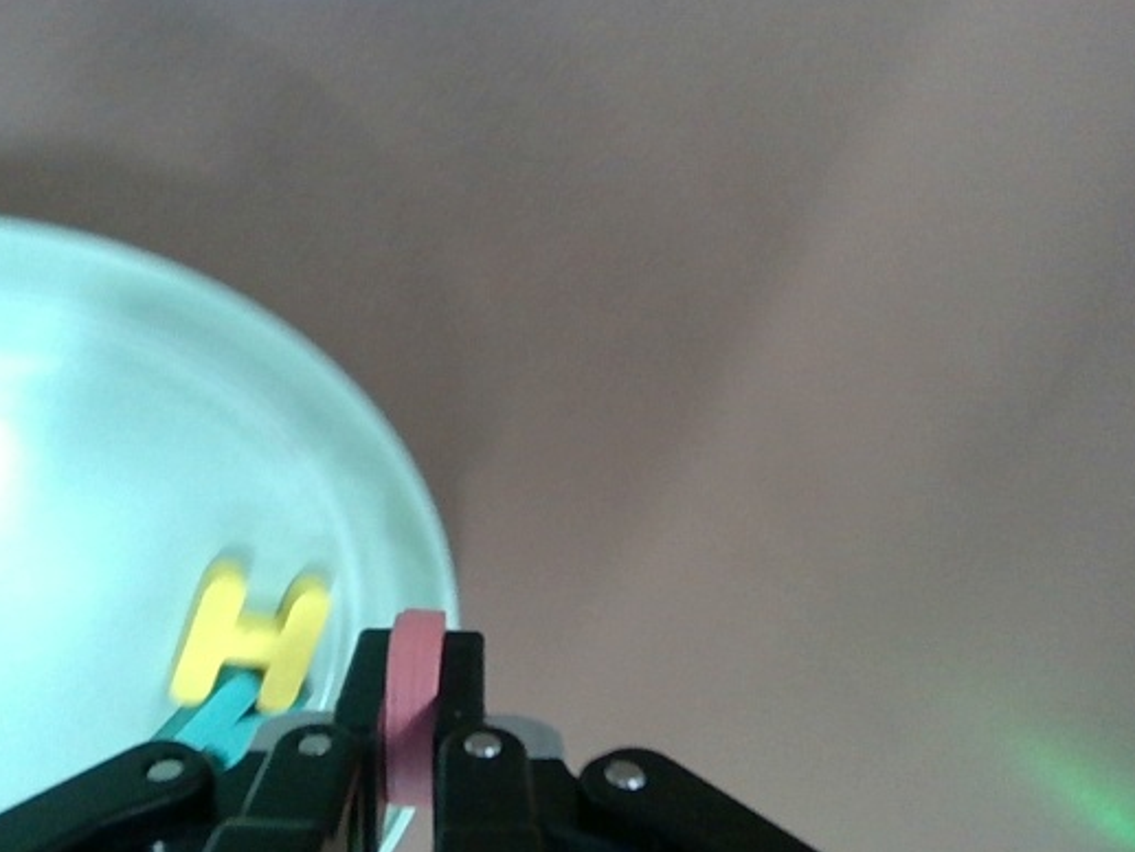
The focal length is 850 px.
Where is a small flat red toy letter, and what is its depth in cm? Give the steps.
Pixel: (413, 708)
Edge pixels: (402, 803), (417, 611)
Span in pixels = √((417 − 402)² + (803 − 611)²) = 193 px
Actual span ≈ 2.9 cm
Distance from the camera = focal length × actual span ÷ span in pixels = 850 × 2.9 ÷ 193 = 12.8 cm
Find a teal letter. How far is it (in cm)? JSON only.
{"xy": [220, 725], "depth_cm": 19.3}
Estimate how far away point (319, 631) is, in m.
0.200
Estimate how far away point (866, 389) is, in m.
0.256
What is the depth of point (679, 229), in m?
0.216
